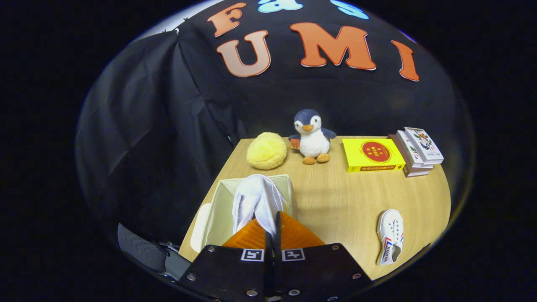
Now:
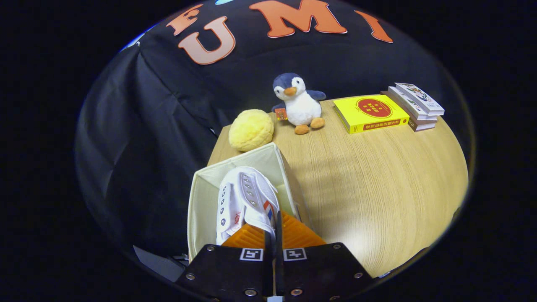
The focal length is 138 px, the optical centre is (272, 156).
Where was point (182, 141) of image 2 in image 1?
[199, 142]
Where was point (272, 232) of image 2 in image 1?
[273, 233]
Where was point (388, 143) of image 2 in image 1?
[377, 185]
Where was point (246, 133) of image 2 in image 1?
[263, 154]
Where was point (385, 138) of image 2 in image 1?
[376, 180]
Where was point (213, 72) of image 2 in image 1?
[243, 85]
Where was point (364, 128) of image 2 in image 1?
[360, 169]
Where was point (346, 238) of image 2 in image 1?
hidden
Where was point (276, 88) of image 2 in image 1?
[296, 122]
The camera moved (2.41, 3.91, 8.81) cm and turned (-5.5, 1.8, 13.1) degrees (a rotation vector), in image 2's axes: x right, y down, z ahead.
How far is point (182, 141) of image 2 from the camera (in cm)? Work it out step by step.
Same point in image 1: (199, 142)
Lens distortion: too large to triangulate
Depth ≈ 75.3 cm
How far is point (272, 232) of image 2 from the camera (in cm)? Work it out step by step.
Same point in image 1: (273, 233)
Lens distortion: too large to triangulate
Depth ≈ 10.2 cm
